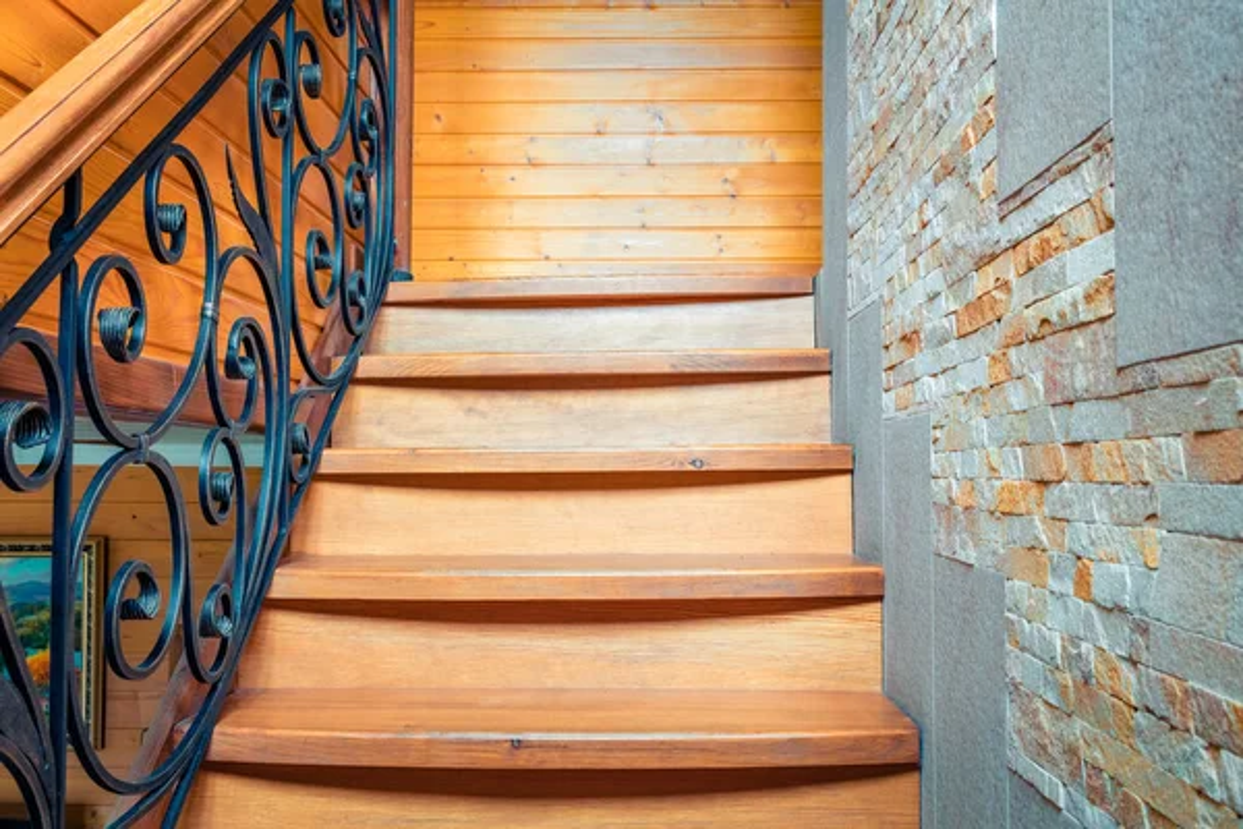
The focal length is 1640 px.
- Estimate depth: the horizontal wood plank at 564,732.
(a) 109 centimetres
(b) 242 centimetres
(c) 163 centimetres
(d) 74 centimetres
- b
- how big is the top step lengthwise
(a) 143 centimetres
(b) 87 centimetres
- b
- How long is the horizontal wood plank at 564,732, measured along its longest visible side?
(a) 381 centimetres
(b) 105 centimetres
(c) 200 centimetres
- b
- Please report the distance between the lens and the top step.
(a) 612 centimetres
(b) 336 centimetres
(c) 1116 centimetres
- b
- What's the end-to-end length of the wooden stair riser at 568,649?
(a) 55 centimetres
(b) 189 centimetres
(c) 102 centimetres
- c
